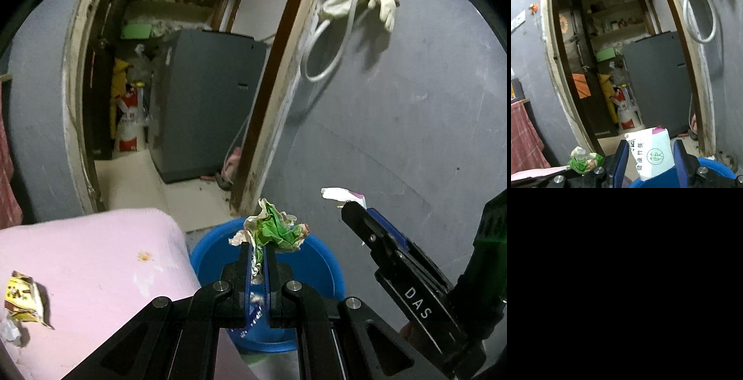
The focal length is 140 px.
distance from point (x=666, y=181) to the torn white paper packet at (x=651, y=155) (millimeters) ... 301
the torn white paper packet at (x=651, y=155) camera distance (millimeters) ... 104
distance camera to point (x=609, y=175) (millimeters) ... 72
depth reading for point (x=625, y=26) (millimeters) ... 1787
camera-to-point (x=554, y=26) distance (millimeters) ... 641
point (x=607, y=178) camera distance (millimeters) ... 70
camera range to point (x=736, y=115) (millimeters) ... 532
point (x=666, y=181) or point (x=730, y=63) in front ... point (x=666, y=181)
